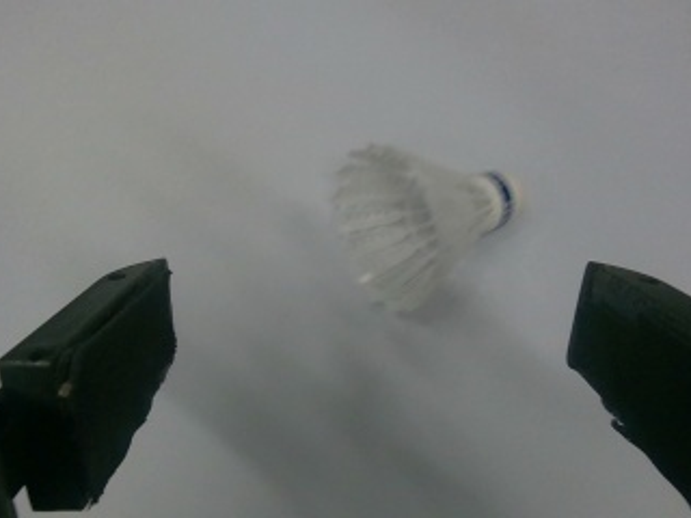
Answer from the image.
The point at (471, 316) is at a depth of 0.204 m.
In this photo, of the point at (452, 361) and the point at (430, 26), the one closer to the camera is the point at (452, 361).
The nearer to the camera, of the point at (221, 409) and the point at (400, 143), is the point at (221, 409).
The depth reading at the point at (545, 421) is 0.190 m.
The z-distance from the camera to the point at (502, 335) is 0.202 m.
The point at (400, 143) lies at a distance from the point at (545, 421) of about 0.140 m.
